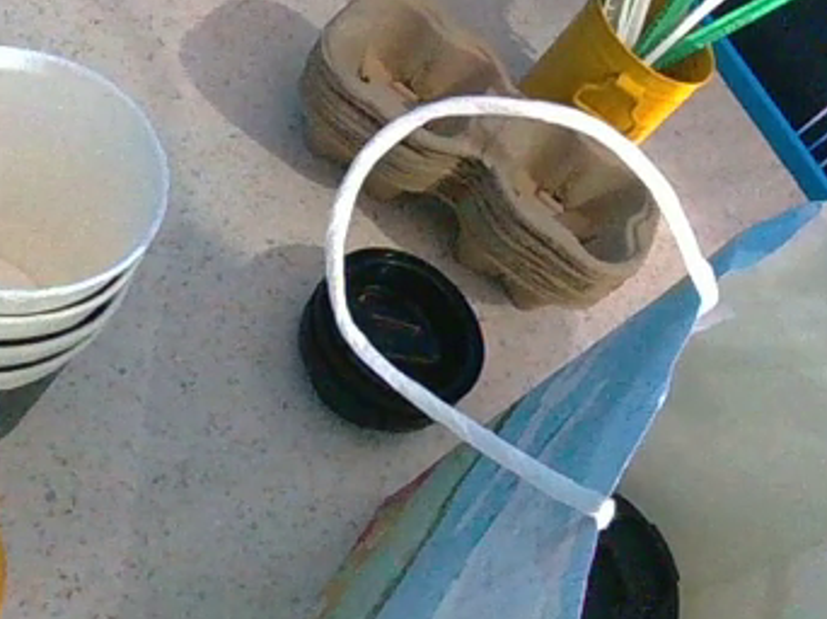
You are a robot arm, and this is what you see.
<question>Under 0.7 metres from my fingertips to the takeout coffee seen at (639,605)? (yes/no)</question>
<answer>yes</answer>
